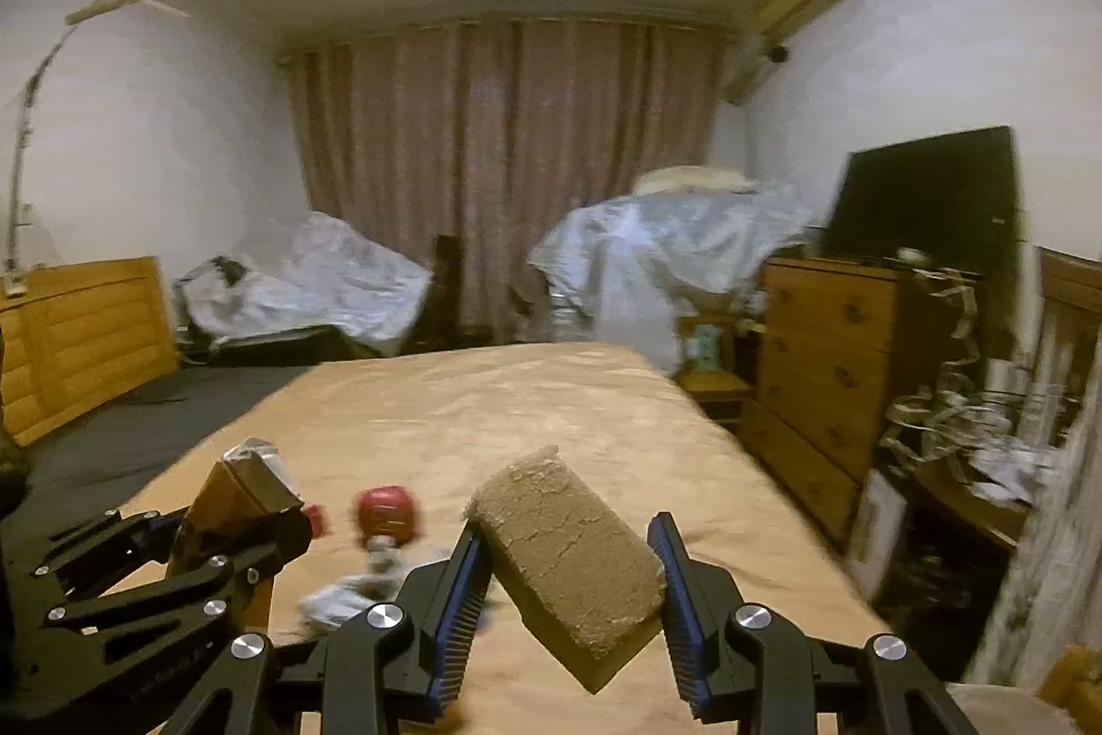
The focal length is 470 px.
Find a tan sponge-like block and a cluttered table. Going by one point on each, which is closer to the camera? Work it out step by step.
Tan sponge-like block: pixel (571, 559), depth ≈ 10.6 cm
Cluttered table: pixel (972, 466), depth ≈ 74.7 cm
Comparison: 10.6 < 74.7
Closer to the camera: tan sponge-like block
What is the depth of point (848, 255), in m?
1.375
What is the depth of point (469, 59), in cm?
223.5
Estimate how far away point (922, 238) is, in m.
1.068
